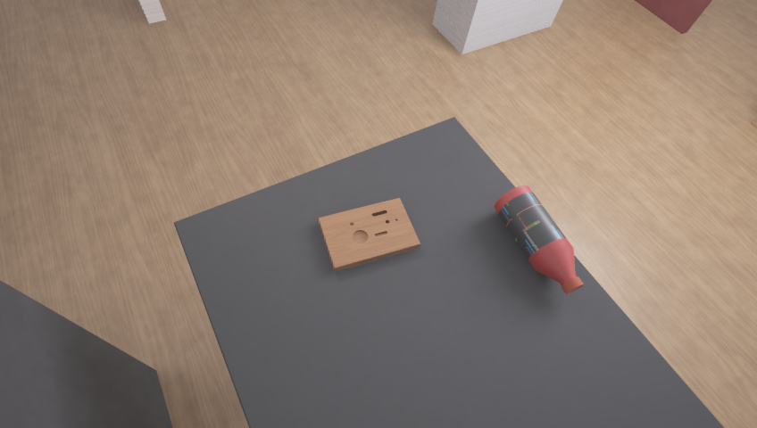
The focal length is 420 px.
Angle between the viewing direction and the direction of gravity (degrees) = 32
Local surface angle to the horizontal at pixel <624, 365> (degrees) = 0
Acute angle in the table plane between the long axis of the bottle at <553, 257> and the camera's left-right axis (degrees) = 67
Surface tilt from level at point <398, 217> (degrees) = 1
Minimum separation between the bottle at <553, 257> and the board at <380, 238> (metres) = 0.15
